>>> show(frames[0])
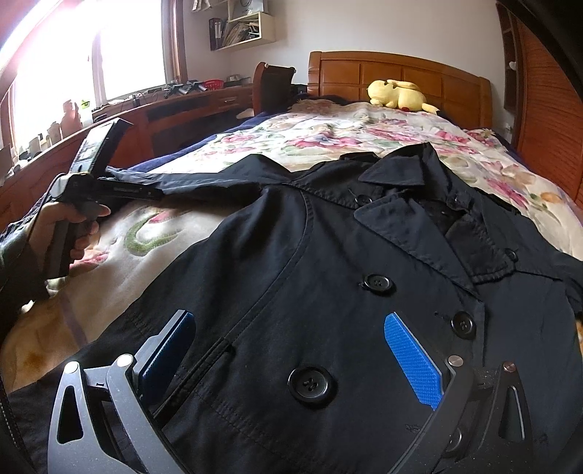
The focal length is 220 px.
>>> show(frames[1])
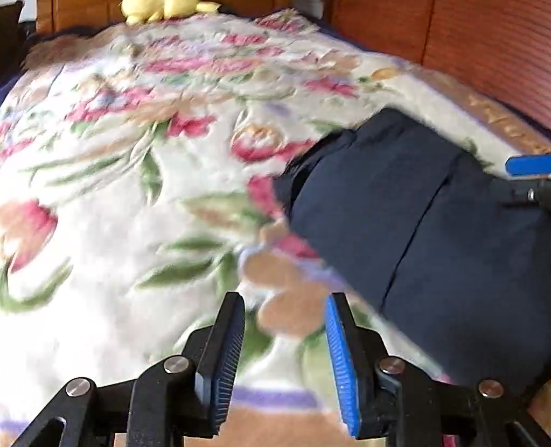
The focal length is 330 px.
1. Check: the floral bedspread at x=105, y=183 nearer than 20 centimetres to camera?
nope
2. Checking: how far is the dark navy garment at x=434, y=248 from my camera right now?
It's roughly 21.2 centimetres from the lens.
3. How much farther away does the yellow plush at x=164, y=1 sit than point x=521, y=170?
by 95.5 centimetres
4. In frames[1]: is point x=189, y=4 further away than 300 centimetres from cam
nope
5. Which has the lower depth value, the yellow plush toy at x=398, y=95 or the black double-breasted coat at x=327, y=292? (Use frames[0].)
The black double-breasted coat is closer.
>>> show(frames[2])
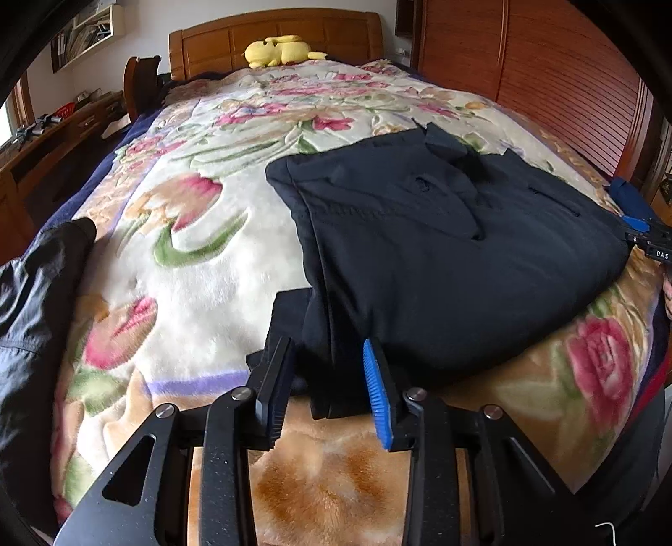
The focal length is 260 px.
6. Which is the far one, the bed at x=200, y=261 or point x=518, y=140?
The more distant is point x=518, y=140.
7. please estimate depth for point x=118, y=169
Estimated at 39.8 centimetres.
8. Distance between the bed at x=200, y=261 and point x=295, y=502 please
~19.6 centimetres
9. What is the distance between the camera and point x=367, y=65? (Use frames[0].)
112.3 centimetres.
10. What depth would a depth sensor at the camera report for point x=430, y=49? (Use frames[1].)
Roughly 96.7 centimetres.
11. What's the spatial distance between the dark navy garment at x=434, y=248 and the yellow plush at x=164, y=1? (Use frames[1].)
The distance is about 152.3 centimetres.
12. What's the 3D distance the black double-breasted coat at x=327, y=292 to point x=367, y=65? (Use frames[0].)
roughly 170.7 centimetres
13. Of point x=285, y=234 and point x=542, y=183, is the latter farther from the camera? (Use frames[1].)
nope
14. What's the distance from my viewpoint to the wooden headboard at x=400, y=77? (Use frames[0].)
The camera is 106.5 centimetres from the wooden headboard at x=400, y=77.
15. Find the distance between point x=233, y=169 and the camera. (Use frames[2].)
Close to 31.4 centimetres.
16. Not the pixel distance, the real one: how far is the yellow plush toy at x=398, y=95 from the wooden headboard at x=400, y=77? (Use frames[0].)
roughly 30.3 centimetres
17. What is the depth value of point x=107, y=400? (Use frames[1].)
About 6.9 centimetres from the camera.
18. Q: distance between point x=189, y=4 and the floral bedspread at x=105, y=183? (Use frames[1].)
My estimate is 126.8 centimetres.
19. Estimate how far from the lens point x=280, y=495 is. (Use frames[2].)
That's 8.9 centimetres.
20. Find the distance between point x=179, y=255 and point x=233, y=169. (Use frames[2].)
About 16.5 centimetres, straight-line.
